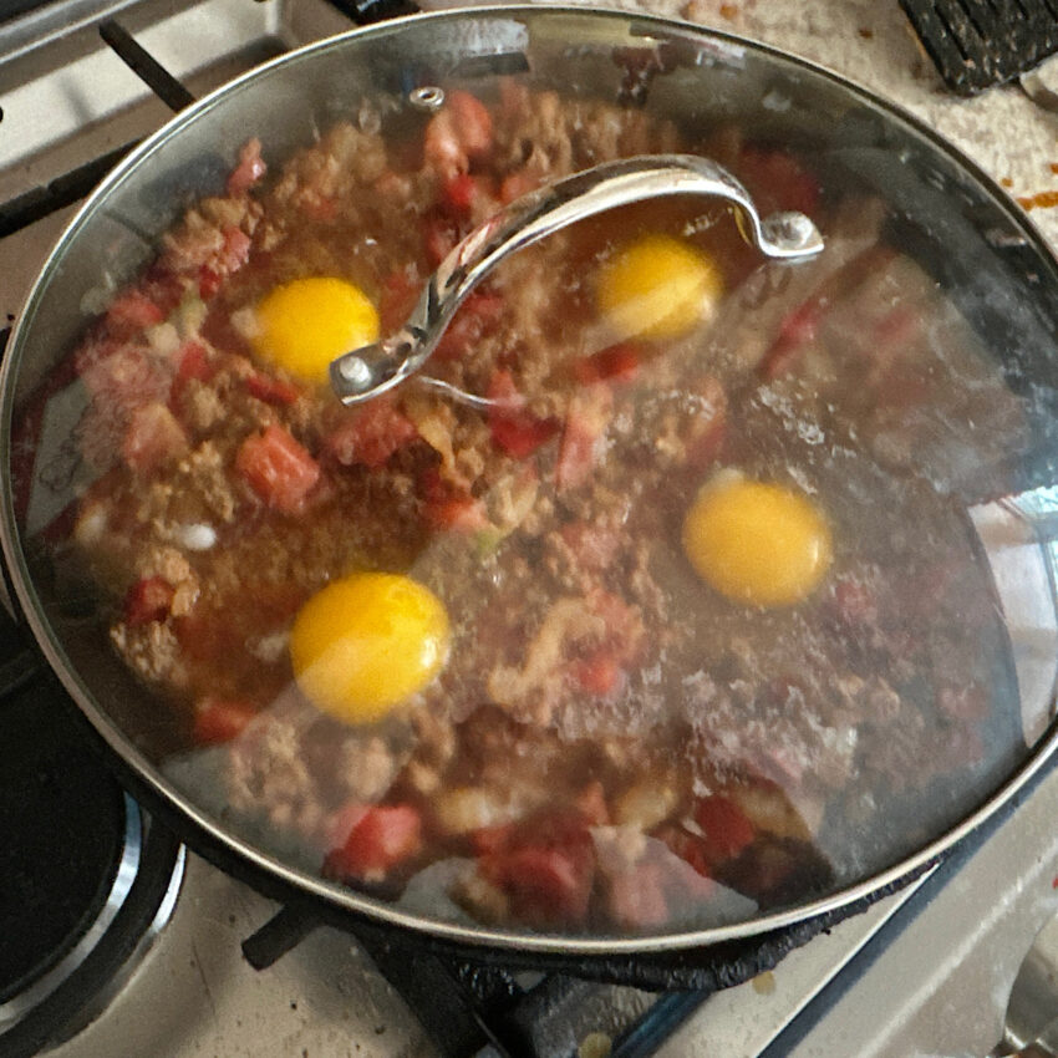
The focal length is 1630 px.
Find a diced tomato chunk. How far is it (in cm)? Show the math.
Location: (545, 881)
Edges: (482, 871), (590, 888)
Size in pixels = √((590 - 482)² + (888 - 871)²) = 109 px
Real size ≈ 2.6 cm
Depth = focal length · real size / size in pixels = 1630 · 2.6 / 109 = 38.9 cm
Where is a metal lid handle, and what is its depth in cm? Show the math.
Location: (539, 225)
Edges: (330, 367), (733, 177)
Size in pixels = √((733 - 330)² + (367 - 177)²) = 446 px
Real size ≈ 11.2 cm
Depth = focal length · real size / size in pixels = 1630 · 11.2 / 446 = 40.9 cm
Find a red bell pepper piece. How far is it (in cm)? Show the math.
Location: (220, 720)
Edges: (192, 731), (255, 708)
Size in pixels = √((255 - 192)² + (731 - 708)²) = 67 px
Real size ≈ 1.7 cm
Depth = focal length · real size / size in pixels = 1630 · 1.7 / 67 = 41.4 cm
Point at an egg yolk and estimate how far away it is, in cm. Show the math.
Location: (367, 644)
Edges: (298, 685), (441, 603)
Size in pixels = √((441 - 298)² + (685 - 603)²) = 165 px
Real size ≈ 4.1 cm
Depth = focal length · real size / size in pixels = 1630 · 4.1 / 165 = 40.5 cm
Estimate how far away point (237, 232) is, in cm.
45.9
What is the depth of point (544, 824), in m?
0.394
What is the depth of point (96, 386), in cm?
42.8
